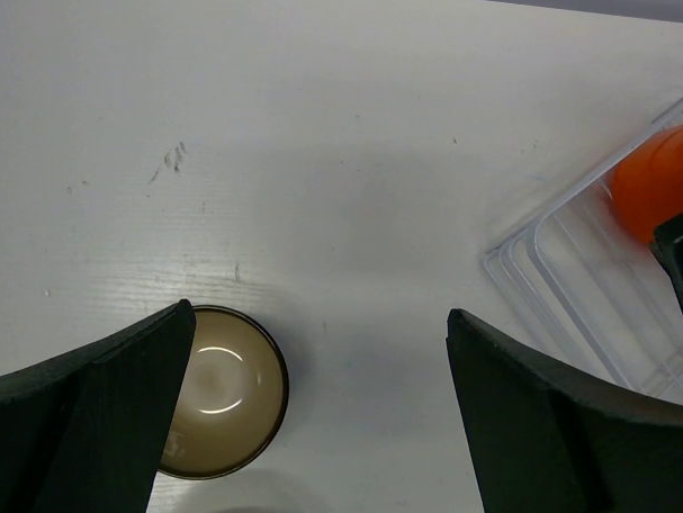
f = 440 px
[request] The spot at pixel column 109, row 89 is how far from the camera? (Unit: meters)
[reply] 0.359 meters.
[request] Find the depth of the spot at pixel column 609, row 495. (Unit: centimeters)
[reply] 6.1 centimeters.
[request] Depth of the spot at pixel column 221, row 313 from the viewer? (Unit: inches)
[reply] 11.7 inches.
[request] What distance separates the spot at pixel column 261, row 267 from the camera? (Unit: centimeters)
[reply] 36.2 centimeters.
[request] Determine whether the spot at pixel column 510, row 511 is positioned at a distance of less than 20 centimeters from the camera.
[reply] Yes.
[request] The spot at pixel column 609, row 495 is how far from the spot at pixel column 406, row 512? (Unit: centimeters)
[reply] 34.5 centimeters.
